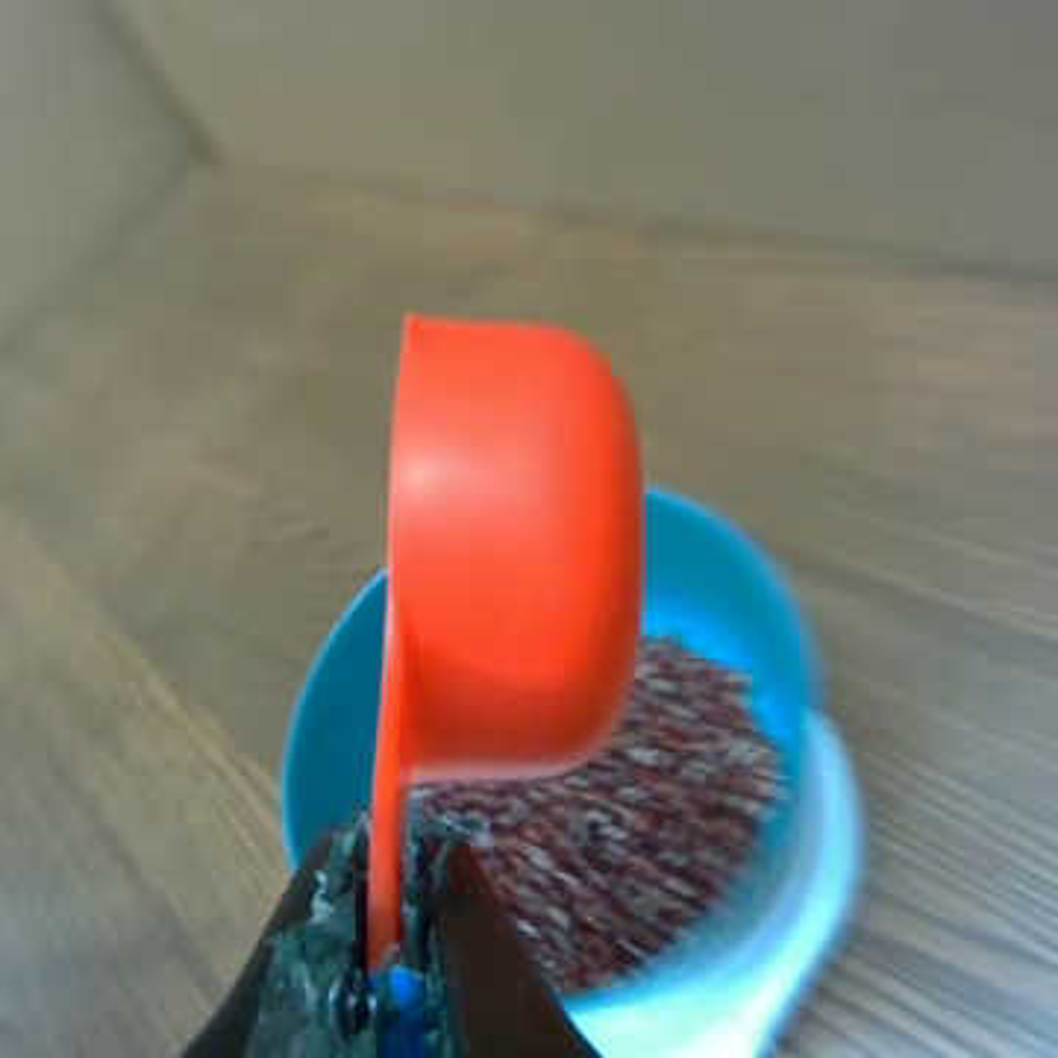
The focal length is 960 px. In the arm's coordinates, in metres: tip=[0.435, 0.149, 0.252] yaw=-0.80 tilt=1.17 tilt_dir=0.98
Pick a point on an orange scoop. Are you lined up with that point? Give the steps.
Orange scoop: pixel (518, 509)
Going straight down, the gripper lands: below the image
Gap right in the image ≈ 0.018 m
Gap up in the image ≈ 0.031 m
Image right, in the arm's axes = (cos(yaw), sin(yaw)) = (cos(-0.80), sin(-0.80)) = (0.697, -0.717)
Image up, in the arm's axes = (-sin(yaw), cos(yaw)) = (0.717, 0.697)
Move = gap right × image right + gap up × image up = 0.018 × (0.697, -0.717) + 0.031 × (0.717, 0.697) = (0.035, 0.009) m
Goal = tip + move = (0.435, 0.149) + (0.035, 0.009) = (0.470, 0.158) m
Distance to move = √(0.035² + 0.009²) = 0.036 m
Lined up (within 0.02 m)? 0.036 ≥ 0.02, so no
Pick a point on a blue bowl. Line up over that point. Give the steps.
Blue bowl: pixel (721, 601)
Going straight down, the gripper lands: below the image
Gap right in the image ≈ 0.016 m
Gap up in the image ≈ 0.145 m
Image right, in the arm's axes = (cos(yaw), sin(yaw)) = (cos(-0.80), sin(-0.80)) = (0.697, -0.717)
Image up, in the arm's axes = (-sin(yaw), cos(yaw)) = (0.717, 0.697)
Move = gap right × image right + gap up × image up = 0.016 × (0.697, -0.717) + 0.145 × (0.717, 0.697) = (0.115, 0.090) m
Goal = tip + move = (0.435, 0.149) + (0.115, 0.090) = (0.550, 0.239) m
Distance to move = √(0.115² + 0.090²) = 0.146 m
Lined up to begin with (within 0.02 m)? 0.146 ≥ 0.02, so no
